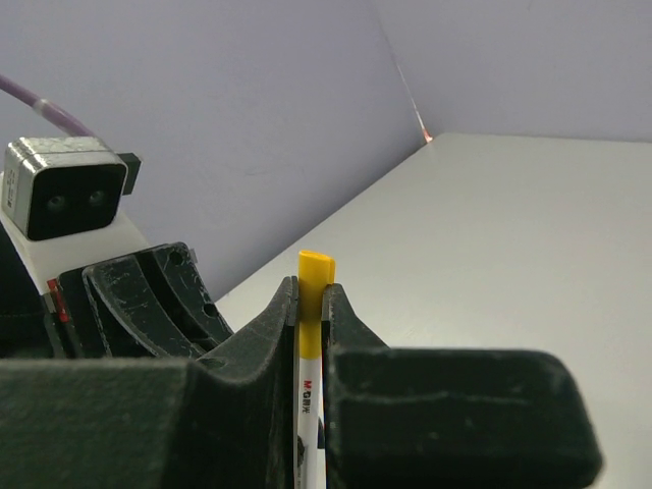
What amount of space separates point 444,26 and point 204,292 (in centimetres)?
67.6

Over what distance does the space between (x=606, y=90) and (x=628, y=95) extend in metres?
0.027

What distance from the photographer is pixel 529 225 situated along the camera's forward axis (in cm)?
51.5

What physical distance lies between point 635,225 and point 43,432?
0.542 metres

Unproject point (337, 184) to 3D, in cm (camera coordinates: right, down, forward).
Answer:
(0.8, -12.1, 85.7)

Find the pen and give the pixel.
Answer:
(309, 408)

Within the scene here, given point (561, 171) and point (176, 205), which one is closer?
point (561, 171)

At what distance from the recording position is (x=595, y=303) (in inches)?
15.20

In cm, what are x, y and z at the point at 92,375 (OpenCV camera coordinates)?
(-2.0, 1.1, 3.3)

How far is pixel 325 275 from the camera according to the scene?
0.467 ft

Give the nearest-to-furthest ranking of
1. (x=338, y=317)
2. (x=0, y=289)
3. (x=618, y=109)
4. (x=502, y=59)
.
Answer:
(x=338, y=317)
(x=0, y=289)
(x=618, y=109)
(x=502, y=59)

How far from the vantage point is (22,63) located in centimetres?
55.8

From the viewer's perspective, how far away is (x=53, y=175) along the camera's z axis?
166 mm

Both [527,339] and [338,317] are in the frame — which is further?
[527,339]

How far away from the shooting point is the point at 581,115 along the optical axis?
596 mm

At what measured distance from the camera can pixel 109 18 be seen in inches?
23.23

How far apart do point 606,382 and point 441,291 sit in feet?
0.651

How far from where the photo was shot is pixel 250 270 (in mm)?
809
